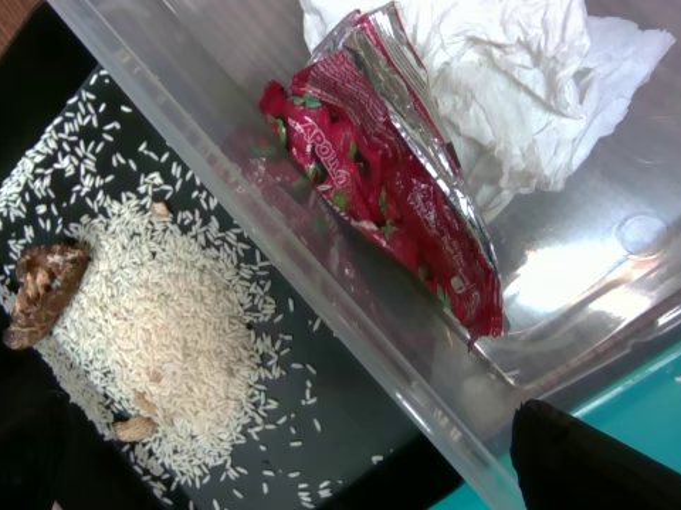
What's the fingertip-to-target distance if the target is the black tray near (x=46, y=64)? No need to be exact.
22 centimetres

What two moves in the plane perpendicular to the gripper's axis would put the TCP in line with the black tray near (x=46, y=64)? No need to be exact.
left 12 centimetres, then up 6 centimetres

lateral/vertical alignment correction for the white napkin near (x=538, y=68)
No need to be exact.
right 9 centimetres, then up 6 centimetres

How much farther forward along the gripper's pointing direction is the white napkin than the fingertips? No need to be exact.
10 centimetres

